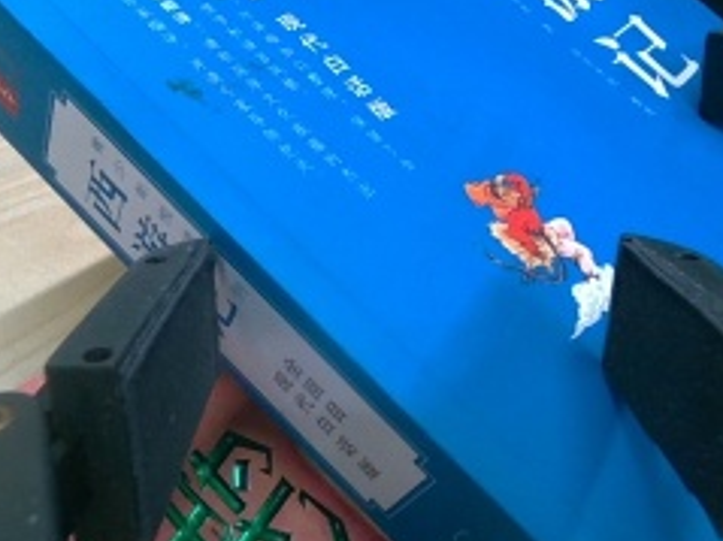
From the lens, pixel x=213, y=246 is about 3 inches away.
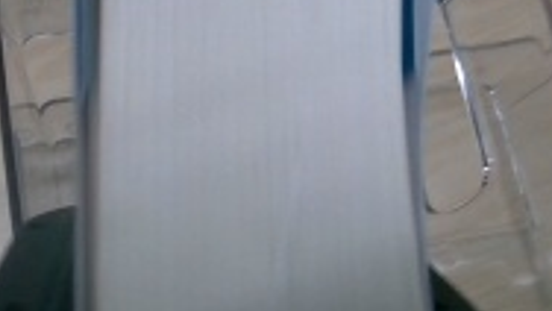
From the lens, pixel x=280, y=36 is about 3 inches away.
